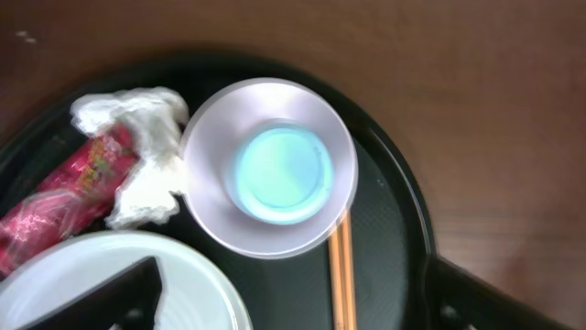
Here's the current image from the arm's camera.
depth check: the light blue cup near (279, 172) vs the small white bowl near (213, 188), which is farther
The small white bowl

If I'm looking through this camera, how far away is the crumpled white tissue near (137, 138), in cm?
21.4 cm

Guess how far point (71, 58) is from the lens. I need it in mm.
235 mm

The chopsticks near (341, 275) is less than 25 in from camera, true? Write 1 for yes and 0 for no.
1

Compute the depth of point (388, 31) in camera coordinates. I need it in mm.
283 mm

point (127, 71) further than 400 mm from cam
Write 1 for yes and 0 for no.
0

